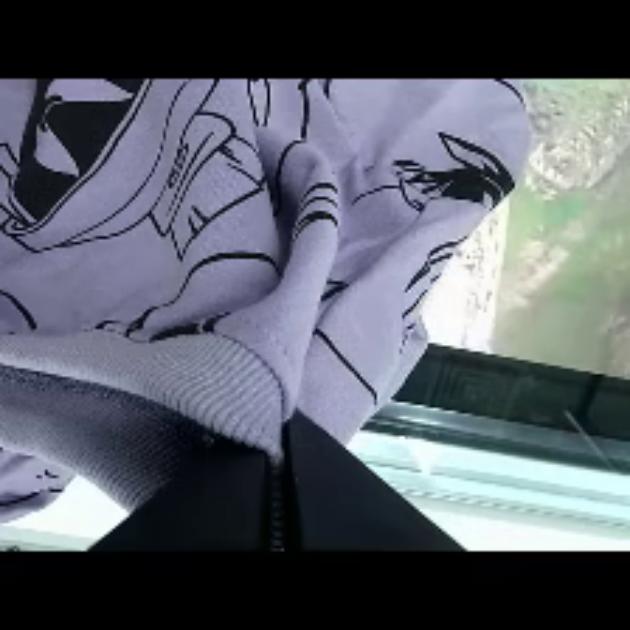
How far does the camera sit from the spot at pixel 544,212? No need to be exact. about 33 centimetres
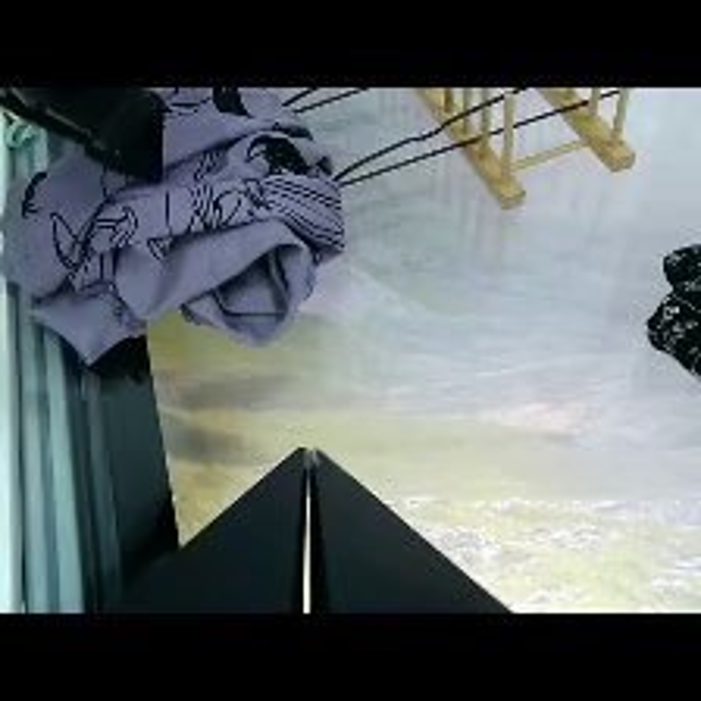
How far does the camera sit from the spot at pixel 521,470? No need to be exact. about 47 centimetres
